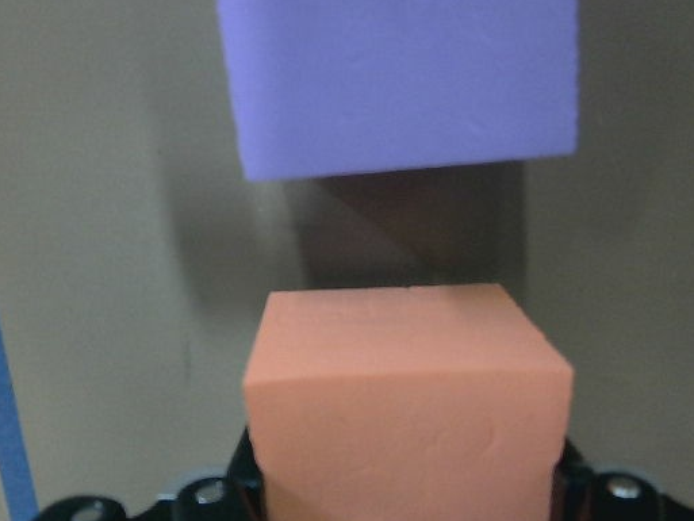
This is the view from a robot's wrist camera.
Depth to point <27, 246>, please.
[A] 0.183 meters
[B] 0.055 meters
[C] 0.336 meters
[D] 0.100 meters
[A] 0.183 meters
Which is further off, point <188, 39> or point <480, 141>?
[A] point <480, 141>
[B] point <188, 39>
[B] point <188, 39>
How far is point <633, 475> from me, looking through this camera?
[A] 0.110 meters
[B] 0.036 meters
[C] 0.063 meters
[A] 0.110 meters
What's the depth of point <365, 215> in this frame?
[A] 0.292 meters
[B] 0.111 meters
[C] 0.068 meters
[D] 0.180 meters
[D] 0.180 meters
